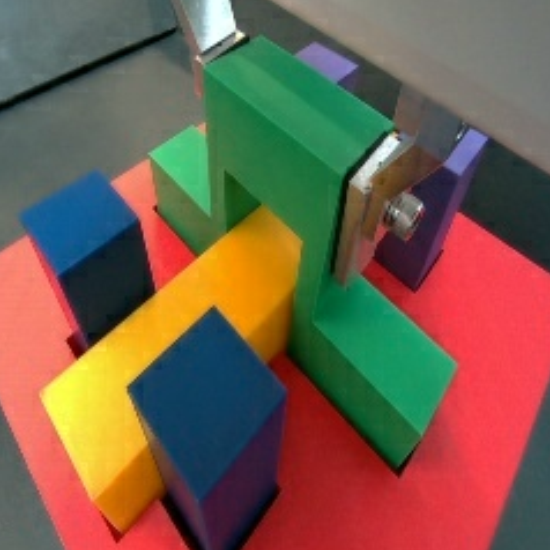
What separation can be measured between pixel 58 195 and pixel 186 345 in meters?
0.07

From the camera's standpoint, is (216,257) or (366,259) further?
(216,257)

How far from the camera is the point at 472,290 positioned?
7.49 inches

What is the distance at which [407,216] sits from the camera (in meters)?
0.10

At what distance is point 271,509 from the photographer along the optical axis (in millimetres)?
131

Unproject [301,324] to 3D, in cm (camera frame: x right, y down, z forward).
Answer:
(1.1, 1.5, 14.7)

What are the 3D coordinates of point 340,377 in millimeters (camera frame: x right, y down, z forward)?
(26, 30, 141)

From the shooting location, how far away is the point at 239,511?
0.11m

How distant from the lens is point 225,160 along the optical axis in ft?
0.44

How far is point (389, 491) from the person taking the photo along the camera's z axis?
0.14 m

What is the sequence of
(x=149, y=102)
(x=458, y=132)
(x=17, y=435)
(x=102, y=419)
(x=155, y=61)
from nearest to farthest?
1. (x=458, y=132)
2. (x=102, y=419)
3. (x=17, y=435)
4. (x=149, y=102)
5. (x=155, y=61)

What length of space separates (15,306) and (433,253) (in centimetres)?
20.5

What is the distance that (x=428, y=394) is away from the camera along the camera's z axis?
129mm

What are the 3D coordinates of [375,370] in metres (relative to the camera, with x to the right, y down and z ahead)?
(0.036, 0.026, 0.131)

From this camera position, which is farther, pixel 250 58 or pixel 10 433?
pixel 10 433

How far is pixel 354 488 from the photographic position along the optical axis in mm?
137

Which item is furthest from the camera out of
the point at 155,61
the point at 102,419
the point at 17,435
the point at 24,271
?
the point at 155,61

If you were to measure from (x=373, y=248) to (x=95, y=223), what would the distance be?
94 millimetres

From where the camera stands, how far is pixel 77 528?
123 millimetres

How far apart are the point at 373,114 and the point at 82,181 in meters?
0.10

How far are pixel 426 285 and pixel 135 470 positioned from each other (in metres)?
0.15

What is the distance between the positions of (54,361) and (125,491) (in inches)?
2.72
